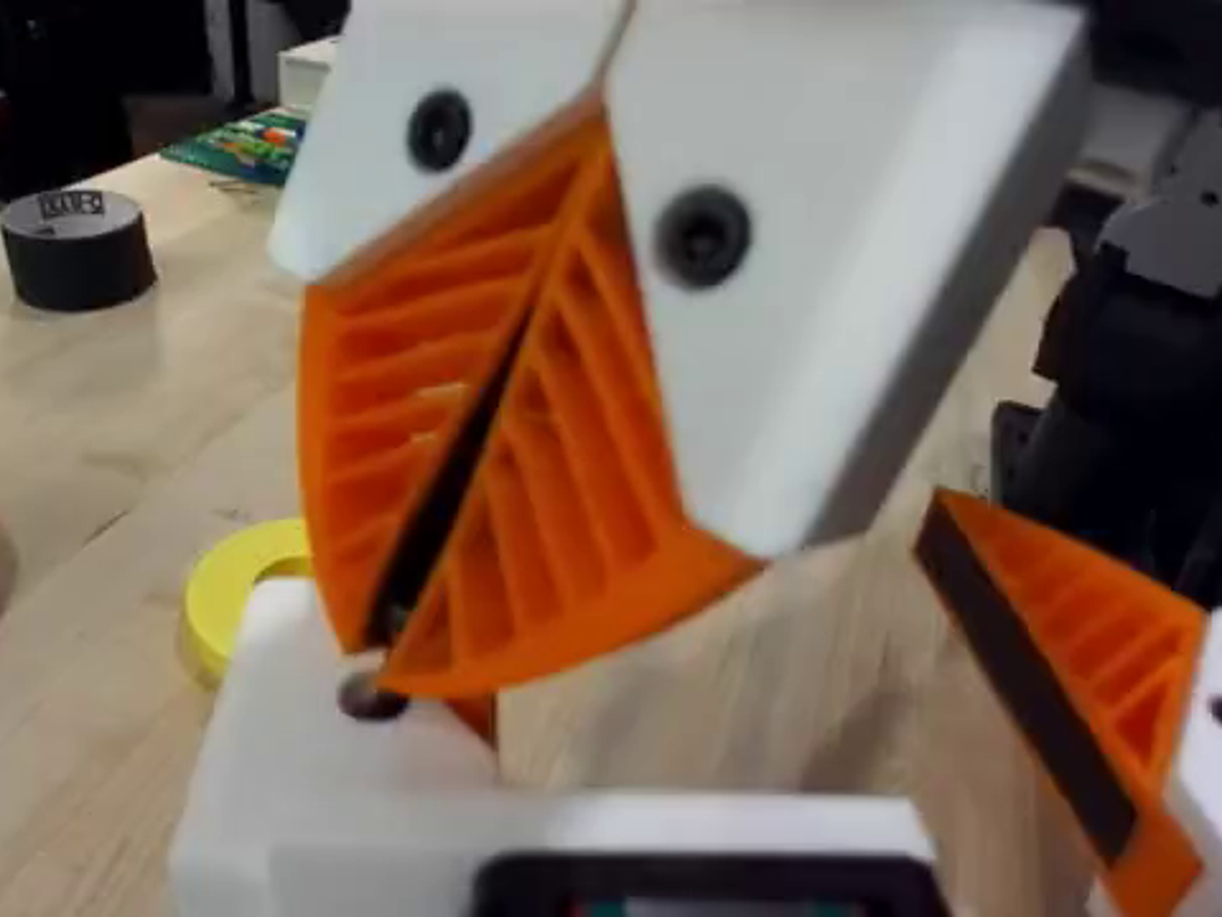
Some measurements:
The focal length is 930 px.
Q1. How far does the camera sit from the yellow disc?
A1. 390 mm.

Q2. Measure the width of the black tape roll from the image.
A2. About 82 mm, judging by the image.

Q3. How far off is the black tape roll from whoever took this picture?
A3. Depth: 568 mm.

